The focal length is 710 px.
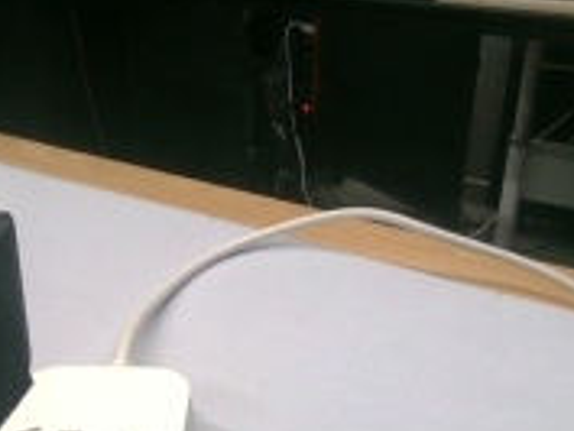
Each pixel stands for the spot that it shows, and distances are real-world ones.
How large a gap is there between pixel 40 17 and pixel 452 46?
1.158 meters

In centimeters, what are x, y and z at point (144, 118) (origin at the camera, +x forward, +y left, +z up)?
(182.9, 37.1, 25.4)

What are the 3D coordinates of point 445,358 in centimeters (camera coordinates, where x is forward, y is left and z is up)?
(35.6, -8.0, -7.1)

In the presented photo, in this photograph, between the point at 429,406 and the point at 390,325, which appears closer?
the point at 429,406

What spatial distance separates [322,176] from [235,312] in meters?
1.840

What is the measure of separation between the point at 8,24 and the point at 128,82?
1.424 ft

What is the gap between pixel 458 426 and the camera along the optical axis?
0.309m

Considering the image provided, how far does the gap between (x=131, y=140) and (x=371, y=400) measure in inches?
63.02

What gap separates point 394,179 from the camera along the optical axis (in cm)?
224.2

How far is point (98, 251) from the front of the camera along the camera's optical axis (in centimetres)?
44.7

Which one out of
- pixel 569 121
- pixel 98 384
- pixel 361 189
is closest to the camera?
pixel 98 384

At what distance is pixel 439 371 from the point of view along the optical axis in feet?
1.136

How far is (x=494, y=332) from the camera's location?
1.253ft

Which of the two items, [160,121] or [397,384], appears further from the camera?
[160,121]

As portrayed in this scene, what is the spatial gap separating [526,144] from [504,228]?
0.783ft

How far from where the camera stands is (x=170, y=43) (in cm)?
173.7

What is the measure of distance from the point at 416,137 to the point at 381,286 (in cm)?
180.1

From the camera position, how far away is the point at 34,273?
41.6cm

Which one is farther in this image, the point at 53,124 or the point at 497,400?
the point at 53,124

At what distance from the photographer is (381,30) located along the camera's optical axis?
2.125 m

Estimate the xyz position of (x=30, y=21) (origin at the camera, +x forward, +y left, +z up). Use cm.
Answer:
(140.0, 51.6, 39.3)

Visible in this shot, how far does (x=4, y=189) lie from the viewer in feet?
1.763

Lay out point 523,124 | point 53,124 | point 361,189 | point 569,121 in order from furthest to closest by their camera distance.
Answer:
point 361,189, point 569,121, point 523,124, point 53,124
